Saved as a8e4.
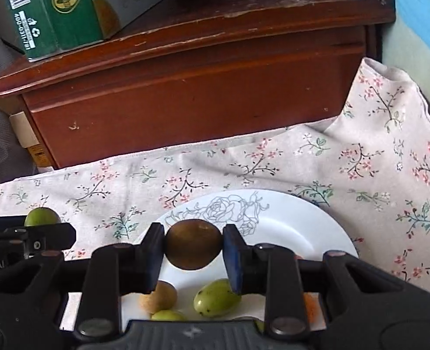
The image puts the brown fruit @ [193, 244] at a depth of 0.134 m.
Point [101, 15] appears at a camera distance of 0.302 m.
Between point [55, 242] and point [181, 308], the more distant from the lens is point [181, 308].
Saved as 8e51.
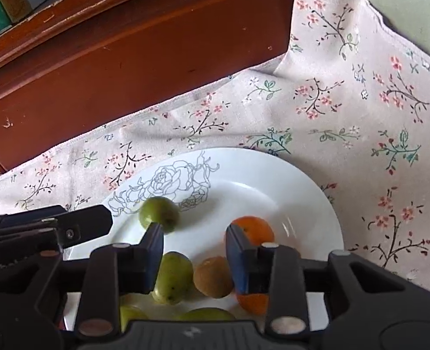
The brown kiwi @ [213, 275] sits 0.192 m from the camera.
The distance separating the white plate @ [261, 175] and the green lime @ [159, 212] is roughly 0.084 m.
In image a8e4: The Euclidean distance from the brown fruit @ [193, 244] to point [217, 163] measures 0.262 m.
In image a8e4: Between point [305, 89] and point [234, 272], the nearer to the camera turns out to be point [234, 272].
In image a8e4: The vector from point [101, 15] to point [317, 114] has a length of 0.277 m.
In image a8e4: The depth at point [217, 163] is 0.392 m.
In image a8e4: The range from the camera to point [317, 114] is 0.385 m.
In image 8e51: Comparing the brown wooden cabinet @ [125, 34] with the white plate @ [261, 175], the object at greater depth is the brown wooden cabinet.
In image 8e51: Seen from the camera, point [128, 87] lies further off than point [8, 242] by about 0.239 m.
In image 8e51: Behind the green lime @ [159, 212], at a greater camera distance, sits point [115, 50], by 0.073 m.
